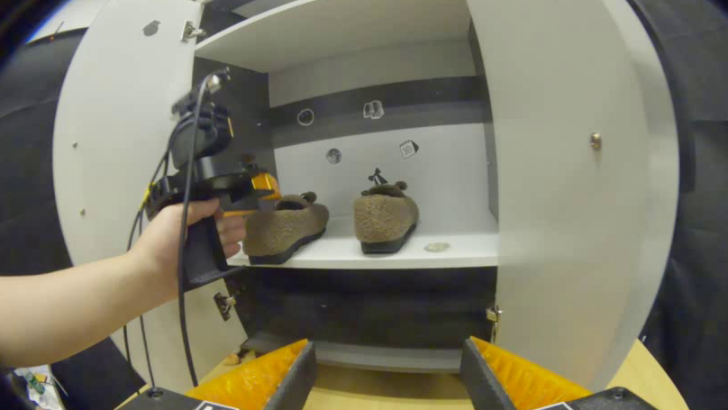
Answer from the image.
Which is the more distant of the point at (228, 389) and the point at (428, 337)?
1. the point at (428, 337) 2. the point at (228, 389)

1

Can you tell me which is farther away, the point at (250, 235) or the point at (292, 299)?
1. the point at (292, 299) 2. the point at (250, 235)

1

I'd like to know how much farther the point at (321, 59) is than the point at (396, 237) from where the camera is.
1. 57.9 centimeters 2. 37.8 centimeters 3. 16.1 centimeters 4. 24.6 centimeters

4

